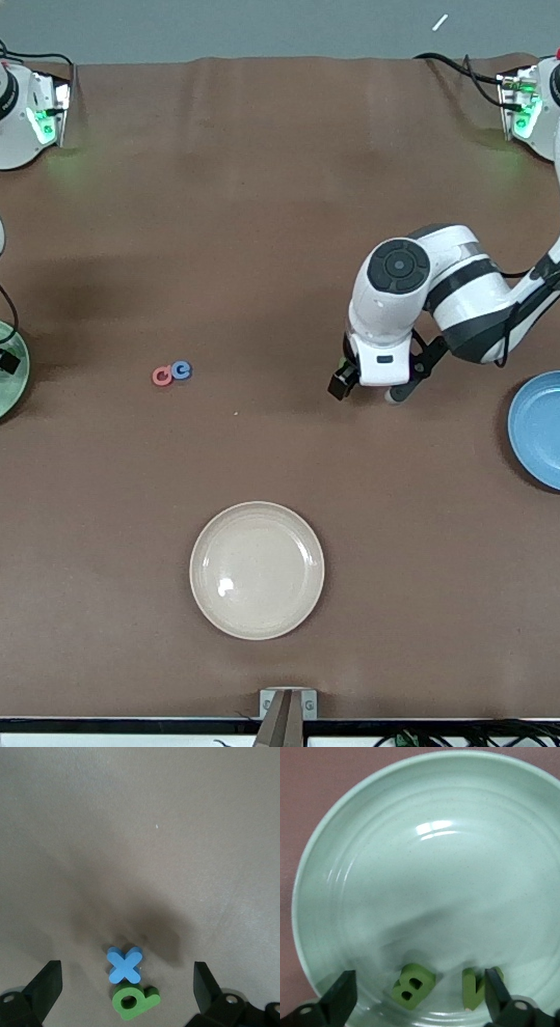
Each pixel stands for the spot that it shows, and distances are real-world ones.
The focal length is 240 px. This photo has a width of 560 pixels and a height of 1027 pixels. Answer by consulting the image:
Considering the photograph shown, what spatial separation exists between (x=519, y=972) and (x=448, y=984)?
54 mm

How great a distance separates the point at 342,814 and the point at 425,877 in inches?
2.43

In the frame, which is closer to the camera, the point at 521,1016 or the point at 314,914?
the point at 521,1016

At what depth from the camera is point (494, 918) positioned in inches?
6.30

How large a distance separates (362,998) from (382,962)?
0.028 m

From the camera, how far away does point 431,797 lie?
0.143 m

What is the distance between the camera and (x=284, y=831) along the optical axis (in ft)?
0.517

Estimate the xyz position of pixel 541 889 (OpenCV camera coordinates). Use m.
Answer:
(0.082, 0.002, 0.153)

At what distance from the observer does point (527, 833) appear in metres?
0.146

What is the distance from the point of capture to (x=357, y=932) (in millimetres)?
166

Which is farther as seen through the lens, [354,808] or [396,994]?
[396,994]

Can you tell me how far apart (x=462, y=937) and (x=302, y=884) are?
0.107 meters

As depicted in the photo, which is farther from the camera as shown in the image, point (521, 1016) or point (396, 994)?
point (396, 994)

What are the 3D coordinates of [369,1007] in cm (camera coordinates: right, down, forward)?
(-3.5, 8.5, 16.7)

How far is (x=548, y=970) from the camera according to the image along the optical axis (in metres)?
0.162

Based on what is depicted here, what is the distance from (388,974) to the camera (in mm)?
172

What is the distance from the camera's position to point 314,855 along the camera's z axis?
13.7 cm

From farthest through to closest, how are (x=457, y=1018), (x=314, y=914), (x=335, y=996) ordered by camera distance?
(x=457, y=1018) > (x=314, y=914) > (x=335, y=996)

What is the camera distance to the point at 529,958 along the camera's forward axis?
0.164 metres

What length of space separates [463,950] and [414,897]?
0.052m

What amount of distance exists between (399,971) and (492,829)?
119 mm

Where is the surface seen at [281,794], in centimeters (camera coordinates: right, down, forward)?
(-8.7, -5.8, 15.3)

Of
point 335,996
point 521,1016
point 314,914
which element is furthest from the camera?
point 314,914
